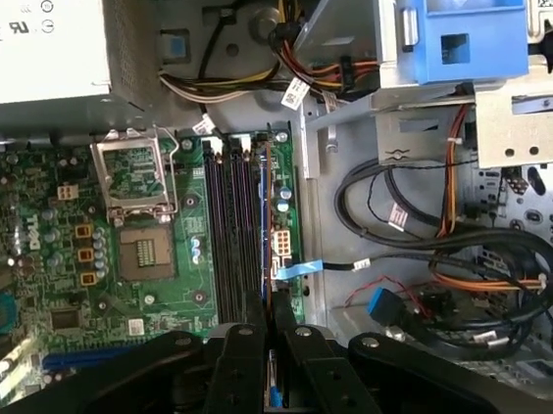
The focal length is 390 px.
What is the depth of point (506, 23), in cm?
14.2
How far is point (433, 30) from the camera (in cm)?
14.1
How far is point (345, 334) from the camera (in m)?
0.272
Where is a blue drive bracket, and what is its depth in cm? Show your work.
Position in the image: (462, 3)
Endpoints: (402, 14), (524, 6)
Span in pixels = sqrt((524 - 402)^2 + (14 - 6)^2) = 122 px
True span: about 4.3 cm
Distance from the camera = focal length * true span / span in pixels = 390 * 4.3 / 122 = 13.7 cm
